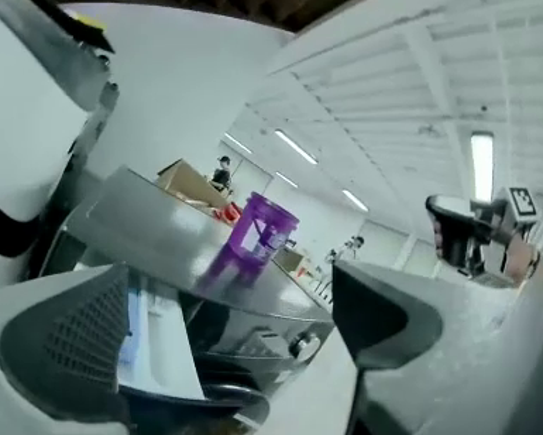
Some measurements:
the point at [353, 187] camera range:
5.198 m
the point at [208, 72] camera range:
1.331 m
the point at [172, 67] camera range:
1.173 m
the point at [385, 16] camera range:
0.907 m
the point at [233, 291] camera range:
0.366 m
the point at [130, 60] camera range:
0.994 m
